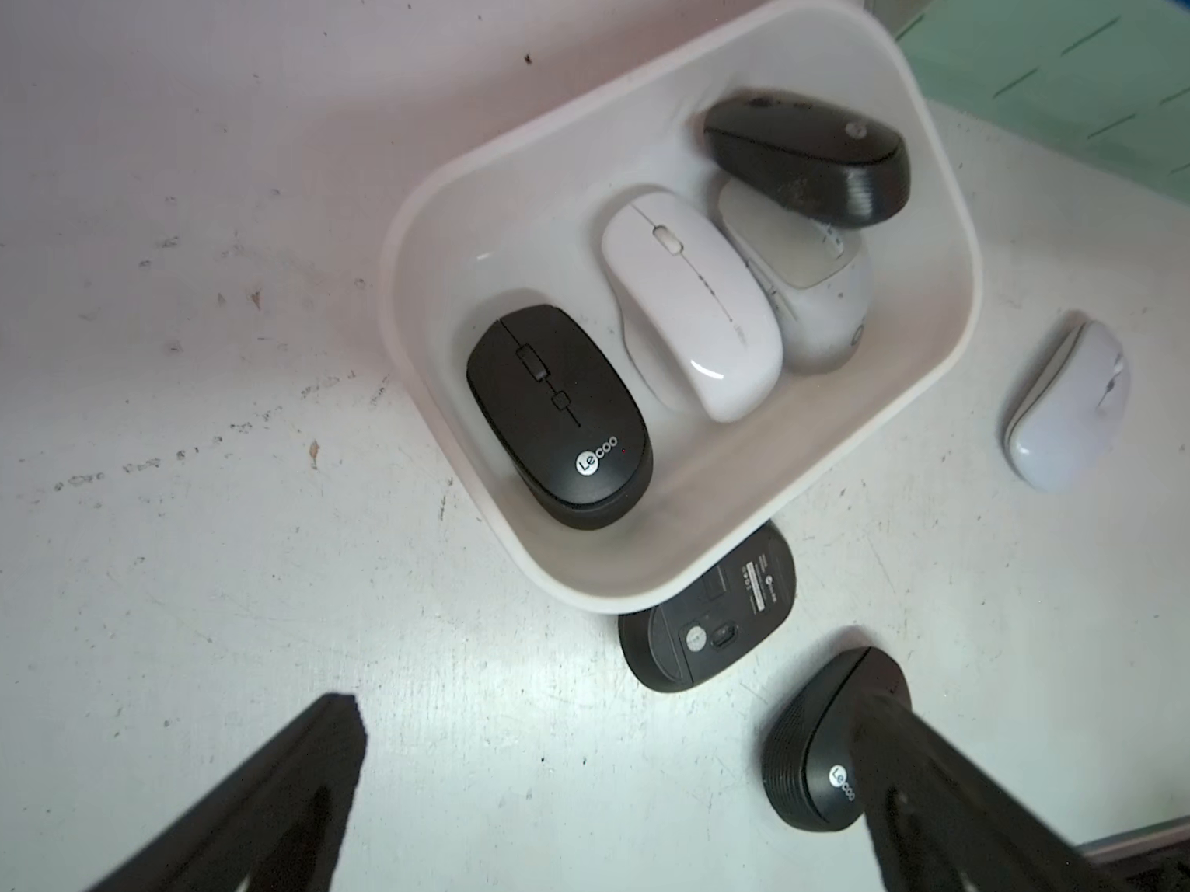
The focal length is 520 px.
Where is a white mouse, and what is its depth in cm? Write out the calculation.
Location: (696, 312)
Edge pixels: (622, 207), (751, 410)
Apparent size = sqrt((751 - 622)**2 + (410 - 207)**2) = 241 px
True size ~ 10.6 cm
Depth = focal length * true size / apparent size = 520 * 10.6 / 241 = 22.9 cm
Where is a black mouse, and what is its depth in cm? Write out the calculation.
Location: (550, 393)
Edge pixels: (503, 316), (624, 514)
Apparent size = sqrt((624 - 503)**2 + (514 - 316)**2) = 232 px
True size ~ 9.6 cm
Depth = focal length * true size / apparent size = 520 * 9.6 / 232 = 21.5 cm
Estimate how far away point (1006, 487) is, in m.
0.327
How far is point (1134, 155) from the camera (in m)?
0.329
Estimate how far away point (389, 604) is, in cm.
22.6
